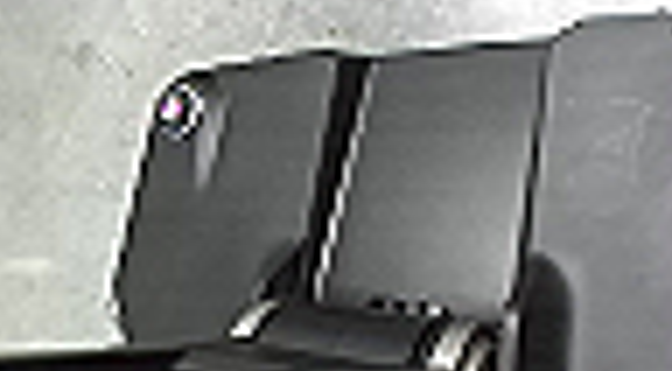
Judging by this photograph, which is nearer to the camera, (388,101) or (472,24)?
(388,101)

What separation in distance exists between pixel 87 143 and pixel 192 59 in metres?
0.263

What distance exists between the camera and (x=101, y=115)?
1150 millimetres

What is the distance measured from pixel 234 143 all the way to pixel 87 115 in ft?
2.148

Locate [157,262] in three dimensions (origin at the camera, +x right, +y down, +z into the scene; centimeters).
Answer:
(-17.3, 7.6, 62.5)

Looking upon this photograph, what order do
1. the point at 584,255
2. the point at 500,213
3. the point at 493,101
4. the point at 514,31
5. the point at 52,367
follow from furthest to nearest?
the point at 514,31, the point at 493,101, the point at 500,213, the point at 584,255, the point at 52,367

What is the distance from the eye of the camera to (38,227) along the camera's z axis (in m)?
1.187

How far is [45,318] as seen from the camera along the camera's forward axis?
1138 mm

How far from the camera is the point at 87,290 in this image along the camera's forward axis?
1096 millimetres

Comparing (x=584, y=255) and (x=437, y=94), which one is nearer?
(x=584, y=255)

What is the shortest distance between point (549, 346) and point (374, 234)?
0.619 ft

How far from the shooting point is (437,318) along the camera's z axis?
1.287 feet

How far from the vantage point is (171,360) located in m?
0.330

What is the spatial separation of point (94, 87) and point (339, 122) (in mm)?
738

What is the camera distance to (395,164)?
563 mm

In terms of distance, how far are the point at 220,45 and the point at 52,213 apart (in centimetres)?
44.8

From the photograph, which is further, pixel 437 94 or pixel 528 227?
pixel 437 94

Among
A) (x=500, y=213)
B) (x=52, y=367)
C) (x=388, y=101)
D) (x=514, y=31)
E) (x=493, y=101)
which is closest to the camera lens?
(x=52, y=367)

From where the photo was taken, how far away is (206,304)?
576 millimetres

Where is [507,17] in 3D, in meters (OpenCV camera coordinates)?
(0.215, -0.209, 0.795)

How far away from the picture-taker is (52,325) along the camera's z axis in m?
1.125

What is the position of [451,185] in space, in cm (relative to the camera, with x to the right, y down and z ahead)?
(9.7, 0.0, 52.6)

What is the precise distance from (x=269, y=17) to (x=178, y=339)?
57.4cm
